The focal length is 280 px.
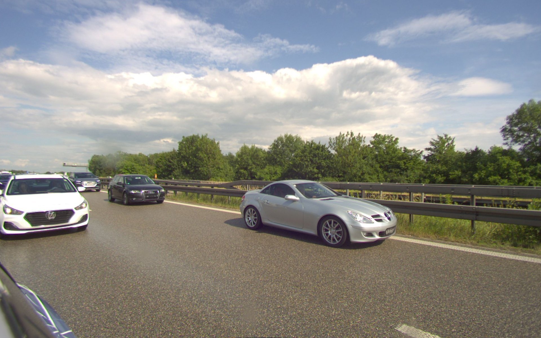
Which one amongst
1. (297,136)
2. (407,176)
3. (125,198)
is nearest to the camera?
(125,198)

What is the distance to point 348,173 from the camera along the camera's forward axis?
37.6 metres

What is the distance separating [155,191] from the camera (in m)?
13.7

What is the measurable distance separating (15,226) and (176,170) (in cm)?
6553

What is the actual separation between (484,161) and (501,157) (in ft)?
7.01

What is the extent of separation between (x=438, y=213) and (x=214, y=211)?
752 centimetres

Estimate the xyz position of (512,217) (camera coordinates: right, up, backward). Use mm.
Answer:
(4932, -971, -5641)

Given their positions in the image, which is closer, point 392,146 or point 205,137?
point 392,146

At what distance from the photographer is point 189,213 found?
1034 centimetres

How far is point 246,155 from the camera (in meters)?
51.5

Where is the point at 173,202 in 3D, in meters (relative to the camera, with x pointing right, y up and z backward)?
(-4.87, -1.74, -14.67)

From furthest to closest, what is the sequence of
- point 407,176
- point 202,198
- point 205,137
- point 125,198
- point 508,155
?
point 205,137
point 407,176
point 508,155
point 202,198
point 125,198

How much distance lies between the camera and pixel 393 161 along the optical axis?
36.5 m

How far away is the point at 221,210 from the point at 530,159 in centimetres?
2924

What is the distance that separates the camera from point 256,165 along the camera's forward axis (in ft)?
176

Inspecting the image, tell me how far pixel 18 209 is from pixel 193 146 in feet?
223

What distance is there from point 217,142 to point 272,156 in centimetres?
1700

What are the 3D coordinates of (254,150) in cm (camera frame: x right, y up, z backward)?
(-210, 309, -5107)

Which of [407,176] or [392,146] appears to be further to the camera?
[392,146]

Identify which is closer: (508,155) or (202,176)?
(508,155)

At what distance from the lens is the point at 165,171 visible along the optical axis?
70.4 metres

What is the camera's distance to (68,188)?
815cm

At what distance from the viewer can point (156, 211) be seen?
1090 centimetres
